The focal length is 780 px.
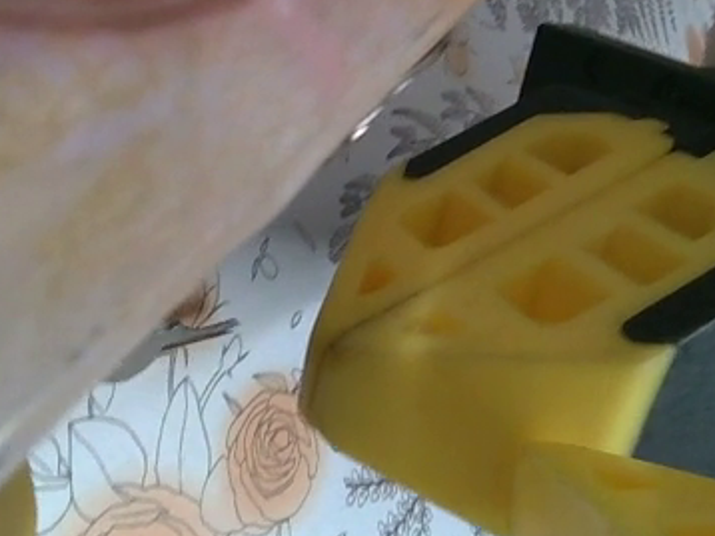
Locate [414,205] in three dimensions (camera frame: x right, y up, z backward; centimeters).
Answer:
(0.8, 0.9, -11.5)

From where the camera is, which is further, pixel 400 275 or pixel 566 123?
pixel 566 123

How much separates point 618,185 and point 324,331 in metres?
0.048

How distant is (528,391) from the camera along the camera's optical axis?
9.2 centimetres

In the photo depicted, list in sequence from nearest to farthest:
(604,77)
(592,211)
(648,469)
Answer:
(648,469)
(592,211)
(604,77)

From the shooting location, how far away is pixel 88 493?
0.414ft

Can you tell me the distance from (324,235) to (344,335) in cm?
8.6

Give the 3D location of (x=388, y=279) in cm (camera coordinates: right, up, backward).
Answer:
(0.4, -0.1, -10.5)

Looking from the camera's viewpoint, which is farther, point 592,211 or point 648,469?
point 592,211

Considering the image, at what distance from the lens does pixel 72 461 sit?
0.124m

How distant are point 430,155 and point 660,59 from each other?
0.050 metres

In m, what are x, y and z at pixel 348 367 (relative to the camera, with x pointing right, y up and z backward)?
(-0.001, -0.012, -0.095)

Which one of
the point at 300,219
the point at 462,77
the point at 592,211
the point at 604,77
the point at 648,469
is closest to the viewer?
the point at 648,469

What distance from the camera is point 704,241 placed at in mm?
102

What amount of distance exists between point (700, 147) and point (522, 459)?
57 millimetres

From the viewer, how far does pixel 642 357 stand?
0.089m

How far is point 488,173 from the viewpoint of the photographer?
119 millimetres

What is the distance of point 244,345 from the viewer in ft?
0.517

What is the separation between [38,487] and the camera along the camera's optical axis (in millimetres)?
119

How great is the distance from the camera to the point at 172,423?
14.1 centimetres

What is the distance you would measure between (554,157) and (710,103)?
32 mm

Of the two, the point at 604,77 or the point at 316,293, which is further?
the point at 316,293

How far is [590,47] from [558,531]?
0.321 feet
